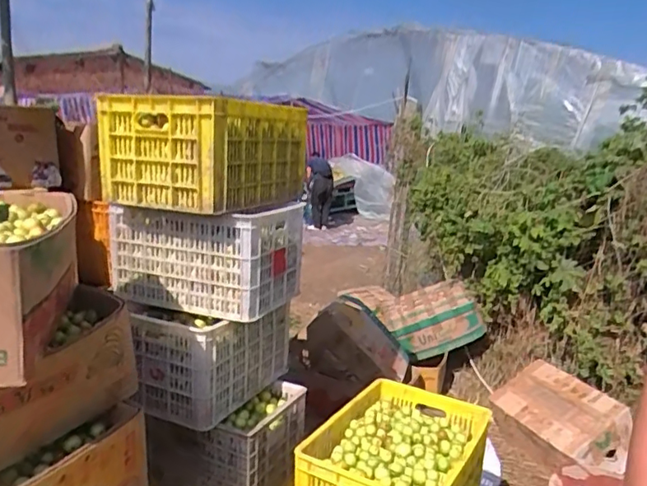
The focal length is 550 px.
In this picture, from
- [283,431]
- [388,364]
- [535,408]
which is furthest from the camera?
[388,364]

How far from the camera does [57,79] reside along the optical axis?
4.994ft

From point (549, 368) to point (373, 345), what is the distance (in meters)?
0.863

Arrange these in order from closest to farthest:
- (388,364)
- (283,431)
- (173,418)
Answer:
1. (173,418)
2. (283,431)
3. (388,364)

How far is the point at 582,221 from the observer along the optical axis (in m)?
2.637

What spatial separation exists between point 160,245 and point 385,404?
85.4 centimetres

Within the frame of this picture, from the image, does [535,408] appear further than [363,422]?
Yes

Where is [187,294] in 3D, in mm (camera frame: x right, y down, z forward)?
(-371, 140, 1505)

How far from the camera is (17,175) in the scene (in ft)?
4.911

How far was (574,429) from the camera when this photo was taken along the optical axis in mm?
2342

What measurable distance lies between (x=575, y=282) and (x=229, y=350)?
1932 mm

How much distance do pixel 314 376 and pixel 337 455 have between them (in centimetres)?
128.1

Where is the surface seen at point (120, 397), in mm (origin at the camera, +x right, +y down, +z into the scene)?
(-441, 336, 1202)

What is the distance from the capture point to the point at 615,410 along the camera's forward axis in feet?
7.620

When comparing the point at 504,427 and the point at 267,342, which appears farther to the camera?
the point at 504,427

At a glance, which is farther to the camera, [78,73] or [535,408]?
[535,408]

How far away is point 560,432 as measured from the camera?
237.4 cm

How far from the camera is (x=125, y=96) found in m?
1.394

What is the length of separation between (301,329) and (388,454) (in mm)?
1374

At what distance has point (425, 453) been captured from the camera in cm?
152.6

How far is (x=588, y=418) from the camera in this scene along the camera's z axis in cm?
237.7

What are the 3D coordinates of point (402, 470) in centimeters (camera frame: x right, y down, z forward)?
(20.7, 59.9, 145.6)

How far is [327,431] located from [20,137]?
1.165 meters
